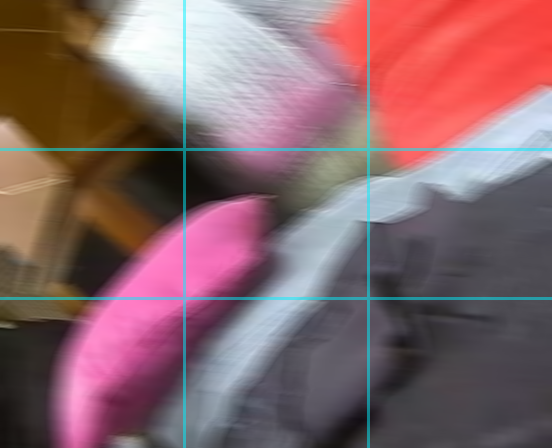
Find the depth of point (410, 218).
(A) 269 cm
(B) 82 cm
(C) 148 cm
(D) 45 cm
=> D
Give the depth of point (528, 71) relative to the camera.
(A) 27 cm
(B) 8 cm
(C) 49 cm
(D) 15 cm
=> C
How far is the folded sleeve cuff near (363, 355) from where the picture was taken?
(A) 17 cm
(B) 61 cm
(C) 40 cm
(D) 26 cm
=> D
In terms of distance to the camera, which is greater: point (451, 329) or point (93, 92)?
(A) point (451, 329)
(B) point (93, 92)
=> B
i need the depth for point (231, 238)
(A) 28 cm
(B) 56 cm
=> B
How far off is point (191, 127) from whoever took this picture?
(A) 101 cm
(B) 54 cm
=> A
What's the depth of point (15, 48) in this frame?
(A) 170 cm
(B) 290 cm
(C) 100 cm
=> C
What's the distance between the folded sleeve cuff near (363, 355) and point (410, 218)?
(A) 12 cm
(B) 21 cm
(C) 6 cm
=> B
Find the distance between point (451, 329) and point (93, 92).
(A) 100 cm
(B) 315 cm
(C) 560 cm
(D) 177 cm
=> A
